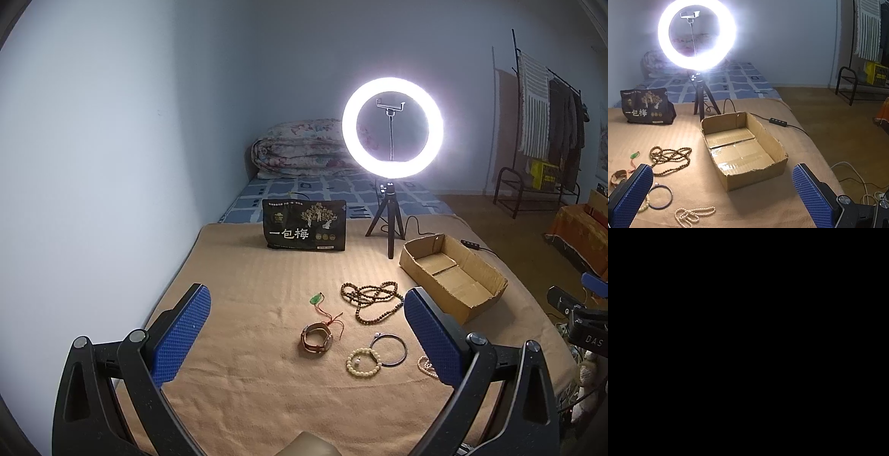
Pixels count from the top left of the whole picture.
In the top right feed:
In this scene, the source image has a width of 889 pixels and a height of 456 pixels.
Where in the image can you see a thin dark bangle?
(661, 197)

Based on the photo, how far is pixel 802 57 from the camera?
1.88m

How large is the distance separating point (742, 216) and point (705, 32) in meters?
1.59

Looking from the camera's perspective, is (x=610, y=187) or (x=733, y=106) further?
(x=733, y=106)

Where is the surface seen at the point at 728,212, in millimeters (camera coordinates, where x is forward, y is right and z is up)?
(309, -35, -211)

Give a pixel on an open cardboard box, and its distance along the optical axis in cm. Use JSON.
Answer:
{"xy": [742, 146], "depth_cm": 50.4}

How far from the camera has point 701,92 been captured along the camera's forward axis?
57.3 cm

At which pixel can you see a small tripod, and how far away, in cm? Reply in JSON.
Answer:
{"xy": [700, 92], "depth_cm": 57.3}

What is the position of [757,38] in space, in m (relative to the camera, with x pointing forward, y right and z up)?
(1.692, 0.122, 0.827)

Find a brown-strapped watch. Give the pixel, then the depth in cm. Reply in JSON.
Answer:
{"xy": [619, 177], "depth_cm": 33.6}

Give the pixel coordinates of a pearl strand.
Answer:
[694, 213]

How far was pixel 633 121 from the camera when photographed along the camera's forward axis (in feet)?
1.91

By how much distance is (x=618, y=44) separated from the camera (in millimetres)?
770

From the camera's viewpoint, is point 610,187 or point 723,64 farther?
point 723,64

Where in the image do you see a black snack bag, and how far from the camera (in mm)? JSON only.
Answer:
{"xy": [646, 106], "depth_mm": 569}

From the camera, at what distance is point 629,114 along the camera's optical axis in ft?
1.86

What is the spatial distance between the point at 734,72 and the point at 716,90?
435 mm

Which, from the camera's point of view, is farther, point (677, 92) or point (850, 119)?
point (850, 119)

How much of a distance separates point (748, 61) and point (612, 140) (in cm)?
159.3

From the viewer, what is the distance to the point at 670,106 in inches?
23.38

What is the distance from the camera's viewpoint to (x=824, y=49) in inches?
73.22

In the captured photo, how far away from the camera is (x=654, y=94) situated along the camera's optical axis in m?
0.55

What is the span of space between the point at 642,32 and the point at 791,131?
139.0cm
